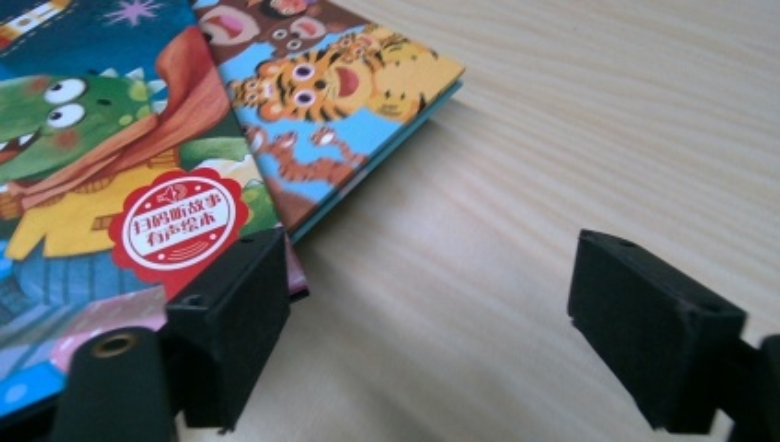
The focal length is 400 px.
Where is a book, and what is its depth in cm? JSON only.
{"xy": [337, 85], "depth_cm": 15.4}
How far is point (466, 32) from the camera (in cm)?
21.8
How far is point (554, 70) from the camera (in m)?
0.20
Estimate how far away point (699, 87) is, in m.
0.19
